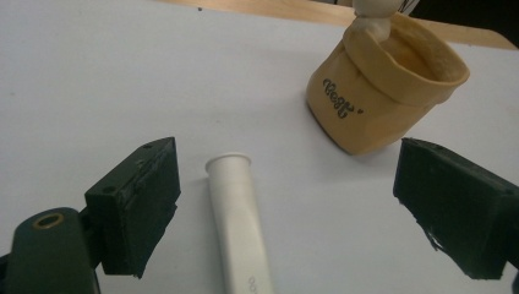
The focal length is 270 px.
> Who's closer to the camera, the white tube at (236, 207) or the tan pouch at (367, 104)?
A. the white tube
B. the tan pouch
A.
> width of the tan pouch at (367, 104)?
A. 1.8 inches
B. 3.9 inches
B.
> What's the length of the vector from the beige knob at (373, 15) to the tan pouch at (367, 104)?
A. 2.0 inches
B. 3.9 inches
A.
